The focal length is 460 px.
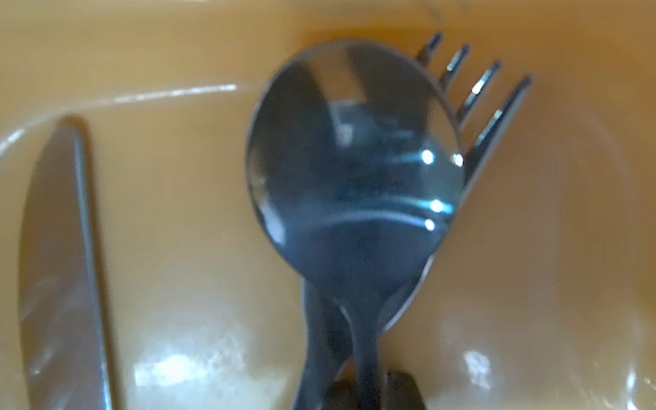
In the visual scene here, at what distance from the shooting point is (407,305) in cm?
8.8

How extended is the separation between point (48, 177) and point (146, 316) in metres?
0.030

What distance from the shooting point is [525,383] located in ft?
0.320

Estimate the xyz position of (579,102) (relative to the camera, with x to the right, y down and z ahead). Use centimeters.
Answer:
(4.4, -1.7, 7.5)

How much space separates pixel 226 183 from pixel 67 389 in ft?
0.185

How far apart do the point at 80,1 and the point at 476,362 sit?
0.312 ft

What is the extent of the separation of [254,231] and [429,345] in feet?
0.131

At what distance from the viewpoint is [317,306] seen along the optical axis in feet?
0.293

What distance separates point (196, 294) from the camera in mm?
93

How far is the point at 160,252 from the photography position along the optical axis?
91 mm

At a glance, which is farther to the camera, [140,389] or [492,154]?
[140,389]

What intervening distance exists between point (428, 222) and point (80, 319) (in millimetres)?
71

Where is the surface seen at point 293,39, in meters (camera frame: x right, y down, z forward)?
(-0.005, -0.026, 0.074)

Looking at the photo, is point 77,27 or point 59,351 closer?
point 77,27

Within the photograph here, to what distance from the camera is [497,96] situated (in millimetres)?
76

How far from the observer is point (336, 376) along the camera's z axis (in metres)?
0.093

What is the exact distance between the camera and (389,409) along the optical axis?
87 mm

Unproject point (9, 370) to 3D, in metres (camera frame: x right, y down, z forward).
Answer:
(-0.064, 0.031, 0.105)

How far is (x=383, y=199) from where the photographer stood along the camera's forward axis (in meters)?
0.072

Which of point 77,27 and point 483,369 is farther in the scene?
point 483,369

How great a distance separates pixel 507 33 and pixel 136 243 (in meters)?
0.075
